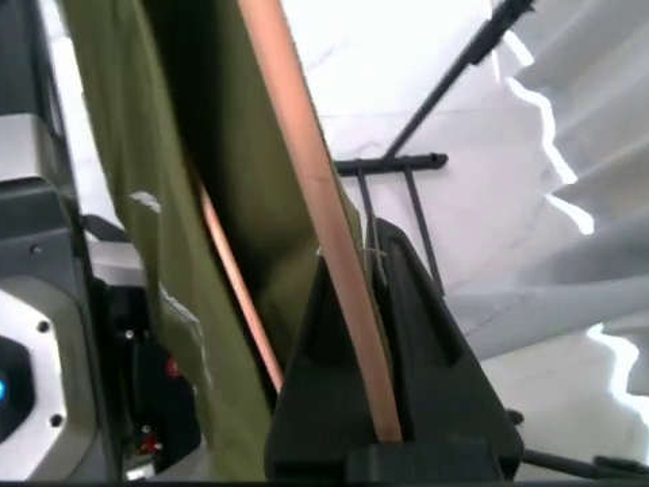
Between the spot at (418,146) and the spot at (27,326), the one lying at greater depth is the spot at (418,146).
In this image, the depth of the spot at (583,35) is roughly 1.2 m.
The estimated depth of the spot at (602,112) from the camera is 1.2 m.
